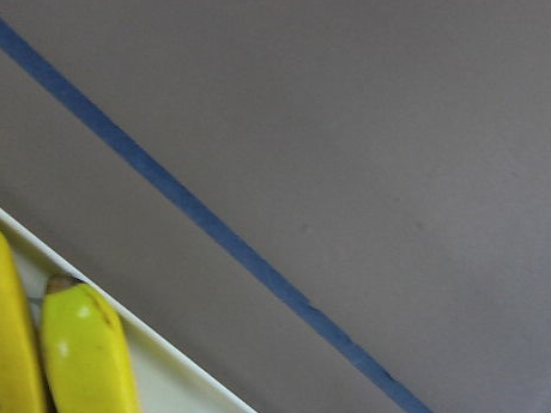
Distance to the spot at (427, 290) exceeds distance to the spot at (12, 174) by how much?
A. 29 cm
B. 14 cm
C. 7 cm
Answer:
C. 7 cm
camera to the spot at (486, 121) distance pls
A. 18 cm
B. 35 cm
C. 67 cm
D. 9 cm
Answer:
B. 35 cm
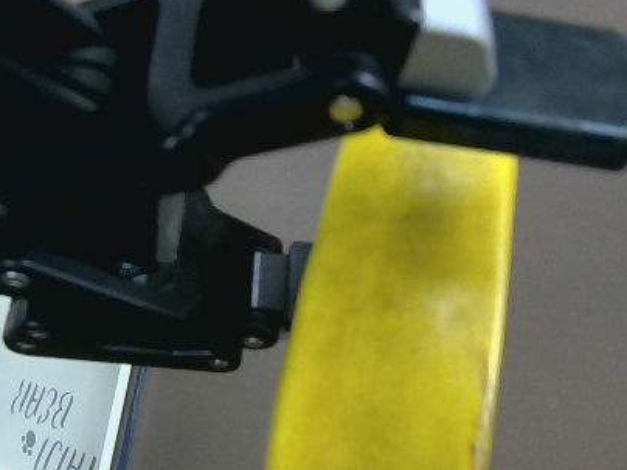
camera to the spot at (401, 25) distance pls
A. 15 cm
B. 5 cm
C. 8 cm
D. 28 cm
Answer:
C. 8 cm
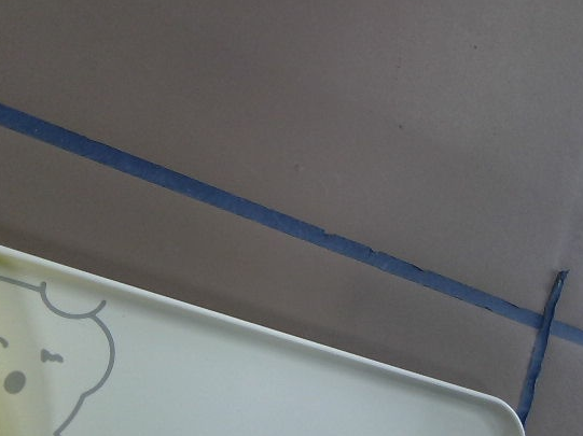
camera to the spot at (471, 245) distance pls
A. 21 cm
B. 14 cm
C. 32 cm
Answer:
C. 32 cm
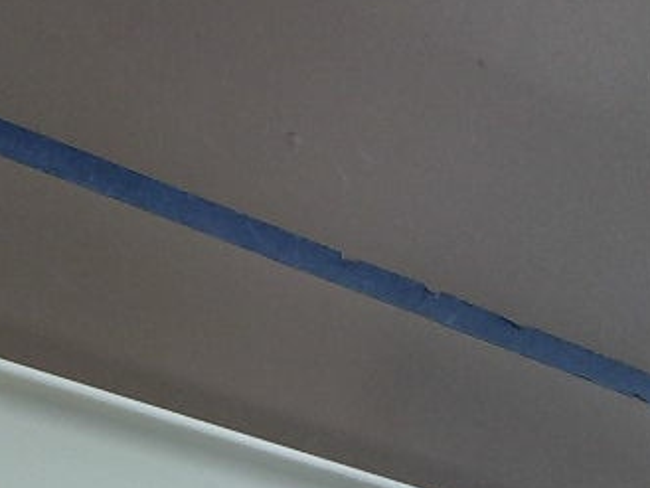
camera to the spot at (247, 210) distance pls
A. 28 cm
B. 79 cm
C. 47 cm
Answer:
A. 28 cm
